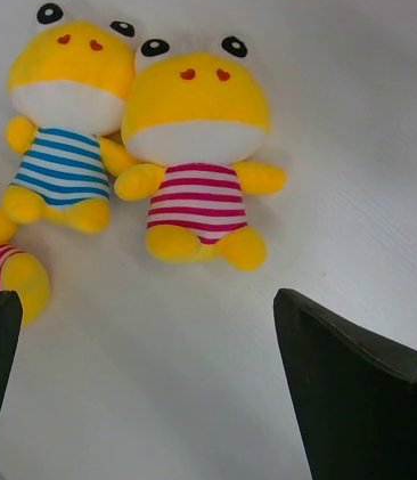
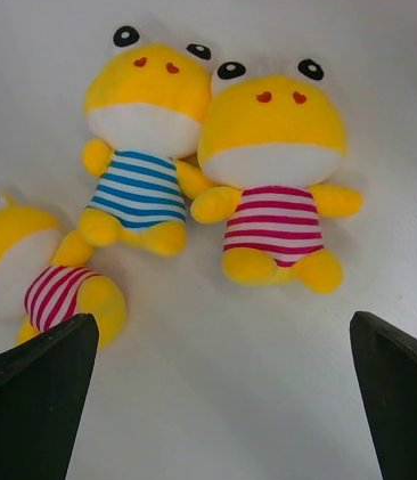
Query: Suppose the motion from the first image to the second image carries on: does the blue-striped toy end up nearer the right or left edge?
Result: Right.
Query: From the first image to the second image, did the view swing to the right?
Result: No.
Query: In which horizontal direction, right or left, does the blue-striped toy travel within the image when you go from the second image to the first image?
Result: Left.
